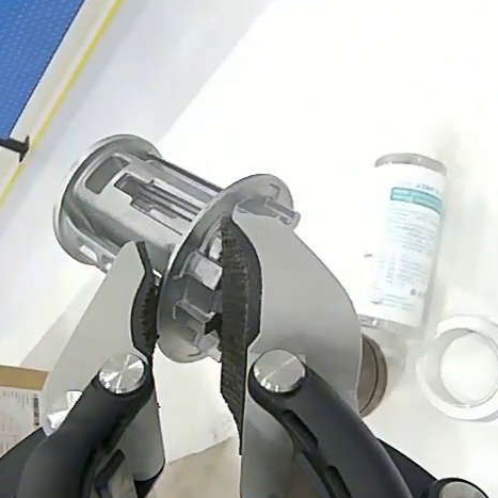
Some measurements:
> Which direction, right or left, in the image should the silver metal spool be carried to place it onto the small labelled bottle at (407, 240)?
right
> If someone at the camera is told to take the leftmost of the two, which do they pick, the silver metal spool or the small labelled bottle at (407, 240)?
the silver metal spool
